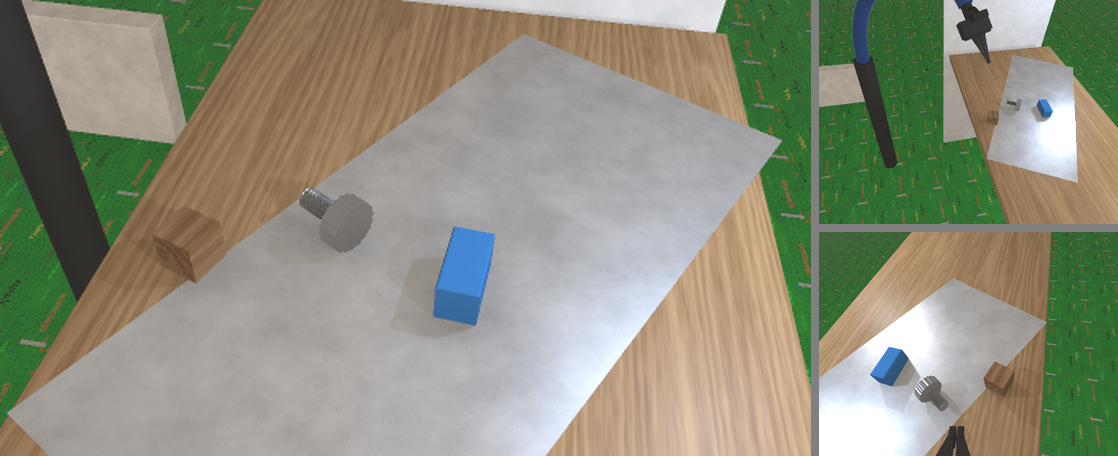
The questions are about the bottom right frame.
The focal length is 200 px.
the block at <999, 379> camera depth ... 13.1 inches.
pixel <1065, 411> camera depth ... 44.3 inches.
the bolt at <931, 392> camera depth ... 13.6 inches.
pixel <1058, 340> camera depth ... 55.6 inches.
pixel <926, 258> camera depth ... 27.6 inches.
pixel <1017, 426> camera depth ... 12.6 inches.
